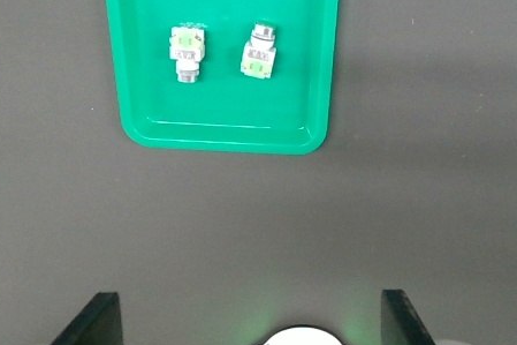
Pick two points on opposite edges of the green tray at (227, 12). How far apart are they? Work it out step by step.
Real size ≈ 26.6 cm
Edges: (107, 12), (337, 12)
Size in the image = 337 − 107 = 230 px
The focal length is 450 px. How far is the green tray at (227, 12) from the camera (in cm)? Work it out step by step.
Depth = focal length × real size / size in the image = 450 × 26.6 / 230 = 52.0 cm
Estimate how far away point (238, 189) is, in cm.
64.4
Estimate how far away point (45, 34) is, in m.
0.56
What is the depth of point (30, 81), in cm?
58.8
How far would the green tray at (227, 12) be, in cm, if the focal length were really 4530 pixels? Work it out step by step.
Depth = focal length × real size / size in the image = 4530 × 26.6 / 230 = 523.9 cm
